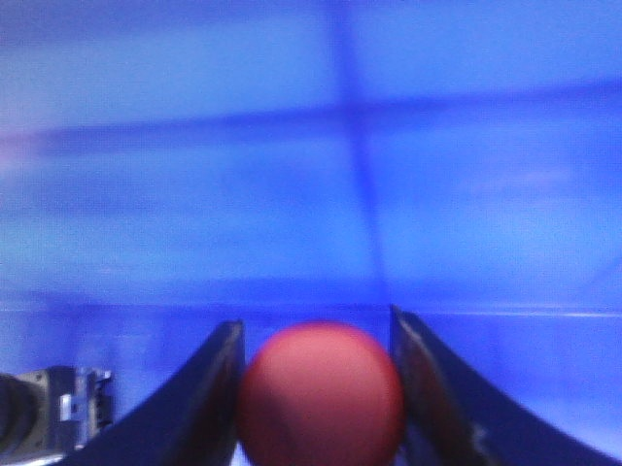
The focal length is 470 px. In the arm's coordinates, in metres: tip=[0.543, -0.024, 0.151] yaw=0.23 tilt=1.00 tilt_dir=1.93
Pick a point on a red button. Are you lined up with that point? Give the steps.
Red button: pixel (322, 393)
Where the gripper would land, going straight down: (317, 352)
Gap right in the image: about 0.004 m
Gap up in the image: about -0.014 m
Image right, in the arm's axes = (cos(yaw), sin(yaw)) = (cos(0.23), sin(0.23)) = (0.974, 0.228)
Image up, in the arm's axes = (-sin(yaw), cos(yaw)) = (-0.228, 0.974)
Move = gap right * image right + gap up * image up = 0.004 * (0.974, 0.228) + (-0.014) * (-0.228, 0.974) = (0.007, -0.013) m
Target = tip + move = (0.543, -0.024) + (0.007, -0.013) = (0.550, -0.037) m
Length of the move = sqrt(0.007^2 + (-0.013)^2) = 0.015 m
Lined up (within 0.02 m)? 0.015 < 0.02, so yes
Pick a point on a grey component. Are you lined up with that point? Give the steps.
Grey component: pixel (48, 407)
Where the gripper would land, going straight down: (317, 352)
Gap right in the image: about -0.089 m
Gap up in the image: about 0.000 m
Image right, in the arm's axes = (cos(yaw), sin(yaw)) = (cos(0.23), sin(0.23)) = (0.974, 0.228)
Image up, in the arm's axes = (-sin(yaw), cos(yaw)) = (-0.228, 0.974)
Move = gap right * image right + gap up * image up = -0.089 * (0.974, 0.228) + 0.000 * (-0.228, 0.974) = (-0.087, -0.020) m
Target = tip + move = (0.543, -0.024) + (-0.087, -0.020) = (0.456, -0.044) m
Length of the move = sqrt((-0.087)^2 + (-0.020)^2) = 0.089 m
Lined up (within 0.02 m)? 0.089 >= 0.02, so no
